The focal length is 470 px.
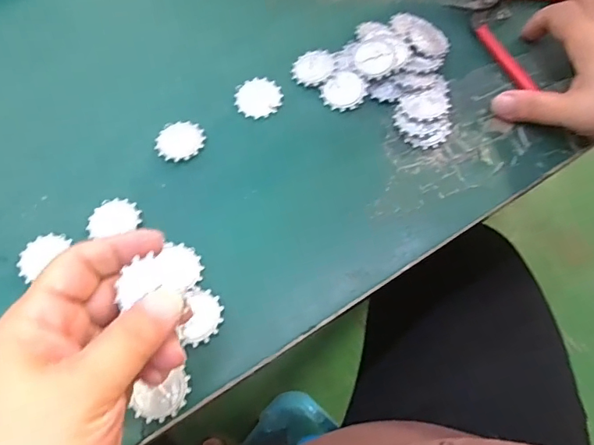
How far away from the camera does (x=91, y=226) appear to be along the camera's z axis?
1.000 ft

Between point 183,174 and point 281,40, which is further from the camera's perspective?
point 281,40

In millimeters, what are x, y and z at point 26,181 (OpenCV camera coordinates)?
(-191, -29, 323)

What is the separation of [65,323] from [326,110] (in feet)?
0.770

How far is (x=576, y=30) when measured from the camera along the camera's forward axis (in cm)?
33.1

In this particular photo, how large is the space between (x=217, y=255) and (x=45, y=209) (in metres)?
0.125

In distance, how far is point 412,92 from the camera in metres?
0.347

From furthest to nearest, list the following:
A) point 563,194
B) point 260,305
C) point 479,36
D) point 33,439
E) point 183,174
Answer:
point 563,194 > point 479,36 > point 183,174 > point 260,305 > point 33,439

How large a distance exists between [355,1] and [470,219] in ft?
0.685

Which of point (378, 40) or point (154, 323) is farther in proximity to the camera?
point (378, 40)

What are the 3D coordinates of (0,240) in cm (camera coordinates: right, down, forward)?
(-19.6, 1.2, 30.1)

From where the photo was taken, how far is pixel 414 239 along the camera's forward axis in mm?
312

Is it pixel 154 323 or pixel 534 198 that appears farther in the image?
pixel 534 198

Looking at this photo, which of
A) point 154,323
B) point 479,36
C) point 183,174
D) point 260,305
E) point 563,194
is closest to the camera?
point 154,323

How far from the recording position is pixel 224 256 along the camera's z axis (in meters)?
0.302

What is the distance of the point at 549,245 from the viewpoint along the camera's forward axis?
1.143m

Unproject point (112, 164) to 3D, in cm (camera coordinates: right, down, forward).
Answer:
(-13.0, -4.1, 32.6)

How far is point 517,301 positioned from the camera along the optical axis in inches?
19.69

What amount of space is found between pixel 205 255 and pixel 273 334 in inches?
2.63

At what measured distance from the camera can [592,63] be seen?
0.321 meters

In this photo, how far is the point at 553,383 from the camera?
461 mm

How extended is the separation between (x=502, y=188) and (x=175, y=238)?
22.3cm

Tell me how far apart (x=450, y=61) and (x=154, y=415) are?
32.4 cm
